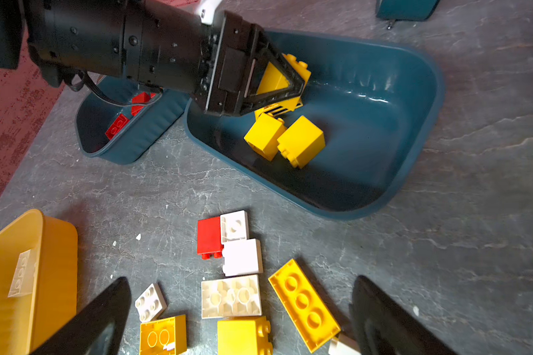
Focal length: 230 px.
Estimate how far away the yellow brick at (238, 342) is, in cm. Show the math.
Physical size ≈ 4.7 cm
Endpoints: (218, 343), (269, 342)
Apparent size = √((269 - 218)² + (343 - 342)²) = 51 px
Distance = focal length · physical size / apparent size = 230 · 4.7 / 51 = 21.2 cm
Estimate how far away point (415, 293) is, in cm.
18.6
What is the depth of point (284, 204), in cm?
25.9
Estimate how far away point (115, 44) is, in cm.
14.5
